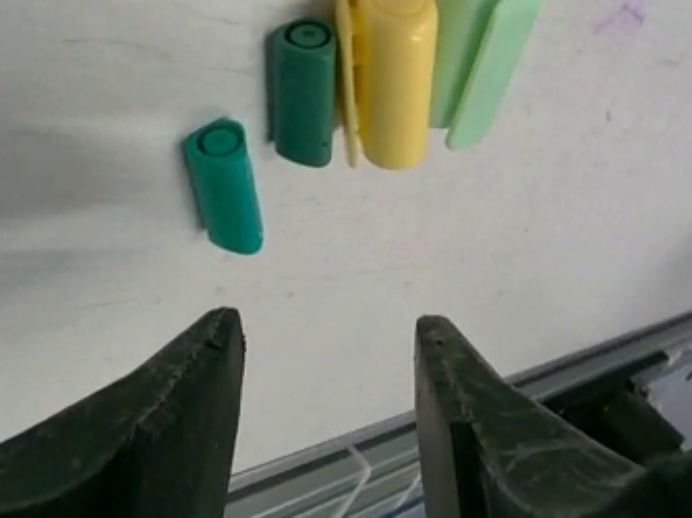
the yellow cap seen at (386, 5) depth from viewpoint	6 inches
the teal cap seen at (216, 148) depth from viewpoint	6 inches
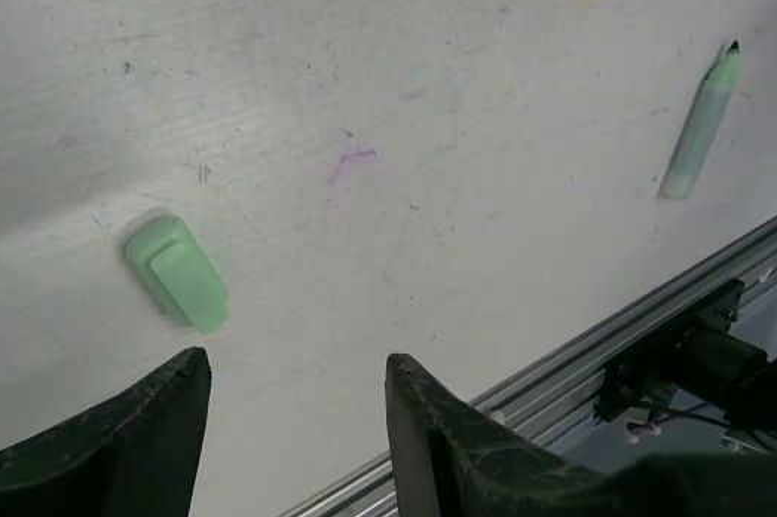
the green marker seen at (715, 94) depth from viewpoint	15 inches
